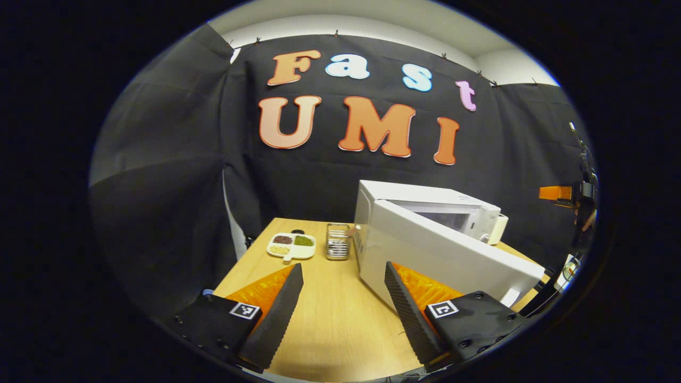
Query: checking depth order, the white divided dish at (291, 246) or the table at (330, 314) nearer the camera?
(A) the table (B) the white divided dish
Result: A
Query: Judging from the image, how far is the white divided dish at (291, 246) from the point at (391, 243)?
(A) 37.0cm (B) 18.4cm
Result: A
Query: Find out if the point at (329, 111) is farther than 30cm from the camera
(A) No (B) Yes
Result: B
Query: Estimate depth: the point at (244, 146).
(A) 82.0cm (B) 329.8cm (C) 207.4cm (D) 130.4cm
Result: A
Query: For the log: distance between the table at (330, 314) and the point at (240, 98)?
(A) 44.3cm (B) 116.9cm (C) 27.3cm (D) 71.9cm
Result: B
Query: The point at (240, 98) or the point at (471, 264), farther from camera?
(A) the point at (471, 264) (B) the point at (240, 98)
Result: B
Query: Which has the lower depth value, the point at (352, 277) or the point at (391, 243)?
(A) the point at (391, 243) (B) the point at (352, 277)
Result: A
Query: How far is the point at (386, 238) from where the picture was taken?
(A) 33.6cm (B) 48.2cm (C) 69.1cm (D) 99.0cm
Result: A
